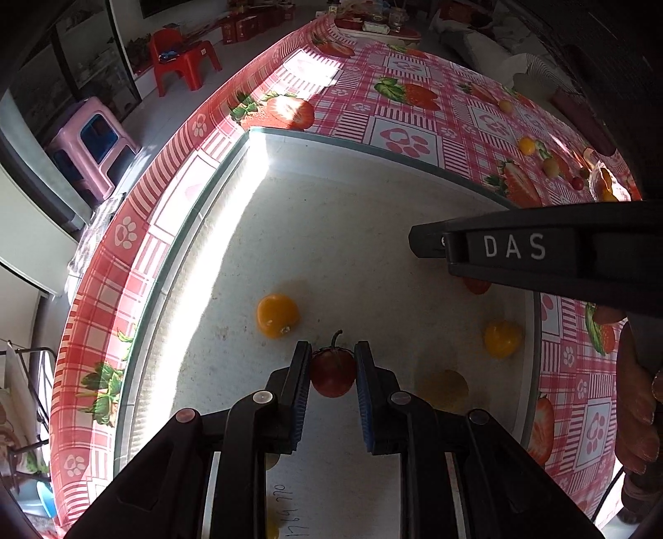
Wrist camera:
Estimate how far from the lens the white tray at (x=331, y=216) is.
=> Approximately 16.2 cm.
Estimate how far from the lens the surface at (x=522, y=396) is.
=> Approximately 10.6 cm.
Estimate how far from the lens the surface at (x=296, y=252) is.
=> Approximately 15.0 cm.
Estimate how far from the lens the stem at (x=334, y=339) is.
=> Approximately 13.2 cm.
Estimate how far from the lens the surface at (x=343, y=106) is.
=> Approximately 22.0 cm.
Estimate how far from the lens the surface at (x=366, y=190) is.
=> Approximately 17.2 cm.
